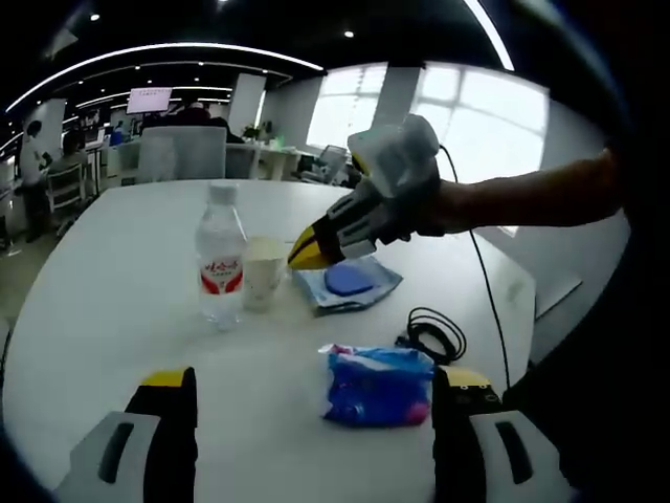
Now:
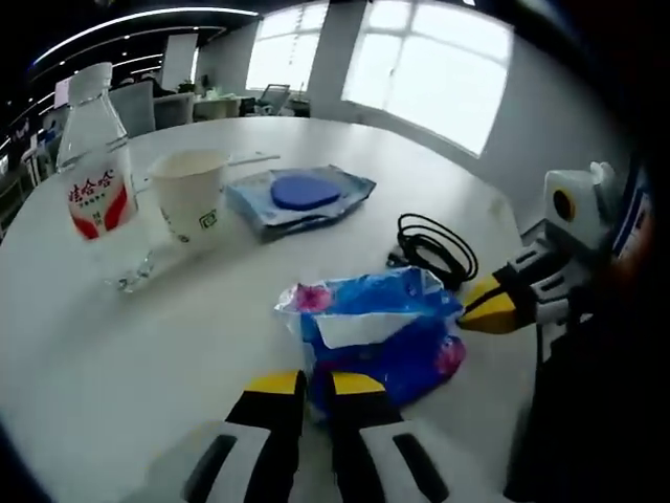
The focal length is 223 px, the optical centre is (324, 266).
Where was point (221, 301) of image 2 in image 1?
[284, 348]
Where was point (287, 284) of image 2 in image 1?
[327, 343]
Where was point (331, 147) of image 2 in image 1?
hidden
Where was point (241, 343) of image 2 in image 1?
[293, 375]
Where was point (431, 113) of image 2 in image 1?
hidden
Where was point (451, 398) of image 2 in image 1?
[417, 435]
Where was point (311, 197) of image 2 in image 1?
[352, 286]
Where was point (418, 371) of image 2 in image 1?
[394, 409]
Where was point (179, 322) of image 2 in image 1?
[254, 355]
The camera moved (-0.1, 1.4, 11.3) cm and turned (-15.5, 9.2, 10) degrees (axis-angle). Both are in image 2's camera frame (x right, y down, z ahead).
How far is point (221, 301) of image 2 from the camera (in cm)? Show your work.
In image 1: (284, 348)
Lens distortion: too large to triangulate
Depth ≈ 16.3 cm
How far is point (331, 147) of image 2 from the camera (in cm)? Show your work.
In image 1: hidden, so can't triangulate
Depth ≈ 51.3 cm
